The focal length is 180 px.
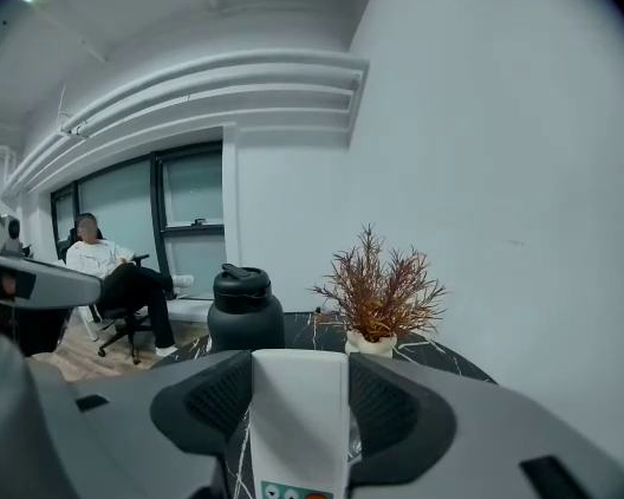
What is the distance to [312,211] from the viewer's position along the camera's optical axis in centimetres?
149.3

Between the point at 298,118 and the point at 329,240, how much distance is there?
3.508ft

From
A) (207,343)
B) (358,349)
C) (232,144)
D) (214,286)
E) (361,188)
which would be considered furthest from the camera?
(232,144)

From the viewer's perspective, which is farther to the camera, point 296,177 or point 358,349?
point 296,177

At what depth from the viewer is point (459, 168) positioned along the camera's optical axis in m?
0.41

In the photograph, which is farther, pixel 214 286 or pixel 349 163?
pixel 349 163

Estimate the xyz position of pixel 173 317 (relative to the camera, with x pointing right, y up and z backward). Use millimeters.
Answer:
(-1511, -714, -1538)

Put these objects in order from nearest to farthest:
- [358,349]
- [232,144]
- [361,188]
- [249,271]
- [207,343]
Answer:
[249,271] → [358,349] → [207,343] → [361,188] → [232,144]

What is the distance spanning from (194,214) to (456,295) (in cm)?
216.3

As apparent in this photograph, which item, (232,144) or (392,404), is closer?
(392,404)

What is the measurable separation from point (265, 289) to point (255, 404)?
0.20 metres

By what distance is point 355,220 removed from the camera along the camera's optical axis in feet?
4.18

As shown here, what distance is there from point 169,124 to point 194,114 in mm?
262

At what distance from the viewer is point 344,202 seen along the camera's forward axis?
149.2 cm

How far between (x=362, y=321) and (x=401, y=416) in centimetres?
27.7

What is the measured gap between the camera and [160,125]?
1143 mm

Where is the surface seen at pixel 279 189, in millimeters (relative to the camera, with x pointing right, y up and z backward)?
(-265, 499, -1441)

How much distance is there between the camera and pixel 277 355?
8.7 cm

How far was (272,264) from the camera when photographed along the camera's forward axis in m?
1.57

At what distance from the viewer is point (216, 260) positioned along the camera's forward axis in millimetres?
1803

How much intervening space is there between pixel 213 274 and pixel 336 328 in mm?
1799

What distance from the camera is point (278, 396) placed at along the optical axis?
7.8cm

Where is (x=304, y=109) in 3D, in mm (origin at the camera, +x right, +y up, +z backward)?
(-52, 1164, -1292)
